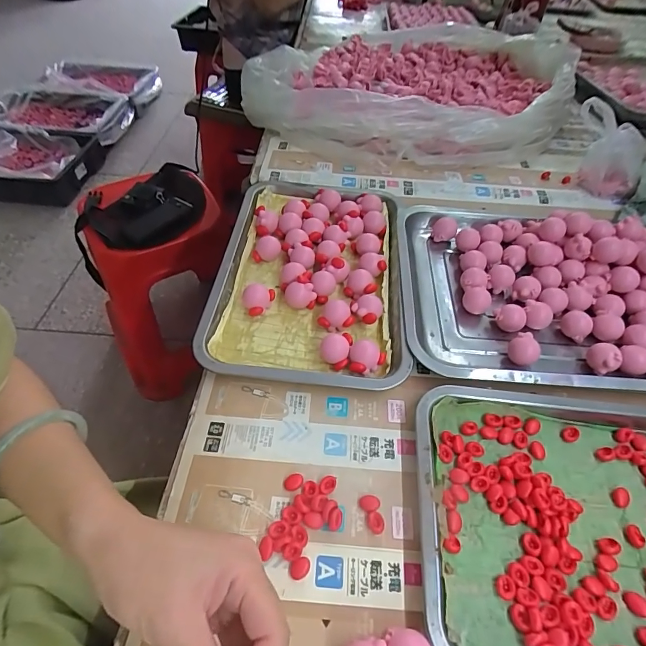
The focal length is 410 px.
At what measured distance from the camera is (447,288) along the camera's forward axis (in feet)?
1.566

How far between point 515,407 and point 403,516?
0.144m

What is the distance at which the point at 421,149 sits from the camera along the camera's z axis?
0.611 metres

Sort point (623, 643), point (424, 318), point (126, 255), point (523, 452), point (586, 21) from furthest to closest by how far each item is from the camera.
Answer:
point (586, 21), point (126, 255), point (424, 318), point (523, 452), point (623, 643)

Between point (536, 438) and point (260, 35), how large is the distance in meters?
1.389

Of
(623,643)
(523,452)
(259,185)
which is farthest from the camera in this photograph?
(259,185)

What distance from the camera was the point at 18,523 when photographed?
32.5 cm

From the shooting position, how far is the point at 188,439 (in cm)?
35.1

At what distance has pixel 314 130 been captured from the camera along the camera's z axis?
64.0 cm

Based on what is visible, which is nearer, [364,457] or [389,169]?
[364,457]

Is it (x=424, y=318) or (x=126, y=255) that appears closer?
(x=424, y=318)

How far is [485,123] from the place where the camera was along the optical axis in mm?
610

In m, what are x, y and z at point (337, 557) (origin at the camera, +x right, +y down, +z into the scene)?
(0.011, 0.172, 0.298)

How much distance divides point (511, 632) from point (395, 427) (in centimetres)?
16.0

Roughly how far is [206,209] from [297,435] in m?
0.766

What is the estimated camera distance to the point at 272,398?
38.1 cm

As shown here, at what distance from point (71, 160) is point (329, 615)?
232.5cm

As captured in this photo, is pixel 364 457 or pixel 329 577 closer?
pixel 329 577

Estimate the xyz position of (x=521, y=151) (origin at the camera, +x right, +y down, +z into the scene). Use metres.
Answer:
(0.315, -0.271, 0.641)

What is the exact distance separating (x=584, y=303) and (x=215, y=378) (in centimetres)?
40.8

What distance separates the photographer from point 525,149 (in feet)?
2.106

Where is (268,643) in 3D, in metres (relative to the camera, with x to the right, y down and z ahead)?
(-0.024, 0.140, 0.177)

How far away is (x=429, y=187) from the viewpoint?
58.2cm
